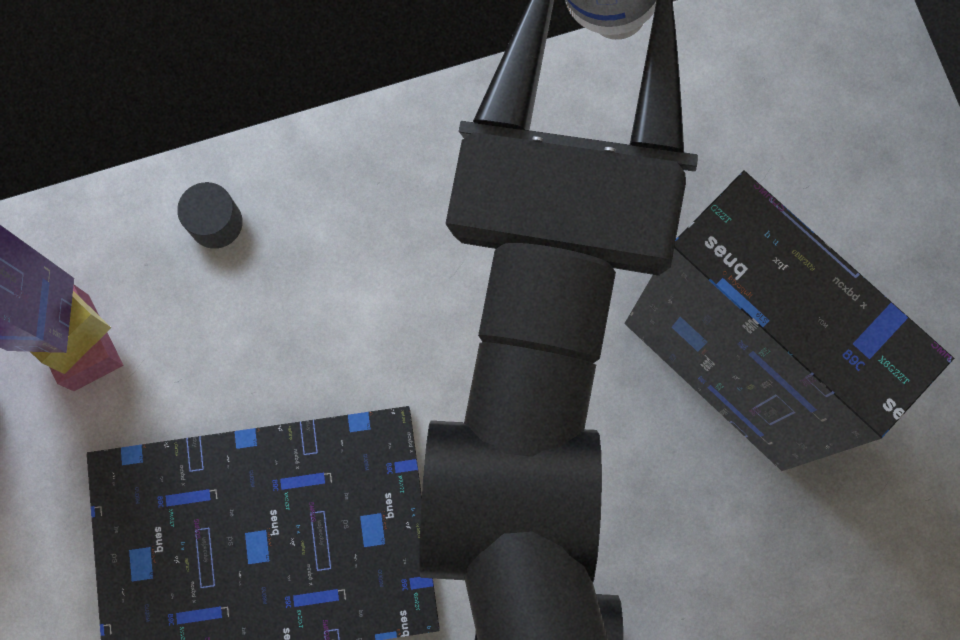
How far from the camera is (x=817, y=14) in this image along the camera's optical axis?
897 millimetres

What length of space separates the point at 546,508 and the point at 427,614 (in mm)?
311

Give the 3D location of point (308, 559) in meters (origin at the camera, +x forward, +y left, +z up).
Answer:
(0.800, 0.116, -0.161)

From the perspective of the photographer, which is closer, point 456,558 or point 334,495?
point 456,558

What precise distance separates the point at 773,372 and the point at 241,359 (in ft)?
1.232

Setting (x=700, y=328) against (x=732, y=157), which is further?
(x=732, y=157)

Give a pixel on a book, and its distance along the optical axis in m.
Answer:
[263, 534], 0.803 m

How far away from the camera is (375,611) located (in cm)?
79.3

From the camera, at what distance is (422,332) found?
84.6 cm

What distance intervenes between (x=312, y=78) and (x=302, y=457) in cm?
73.1

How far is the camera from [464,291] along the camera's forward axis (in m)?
0.852

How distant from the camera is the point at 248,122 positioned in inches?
58.81

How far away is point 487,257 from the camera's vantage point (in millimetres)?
857

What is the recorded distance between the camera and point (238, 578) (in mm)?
797

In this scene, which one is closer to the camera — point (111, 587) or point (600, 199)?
point (600, 199)

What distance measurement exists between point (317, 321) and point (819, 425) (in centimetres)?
35.7

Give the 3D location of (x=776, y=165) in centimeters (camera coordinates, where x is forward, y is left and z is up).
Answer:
(87.2, -21.8, 11.3)

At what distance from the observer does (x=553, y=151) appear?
0.546 meters
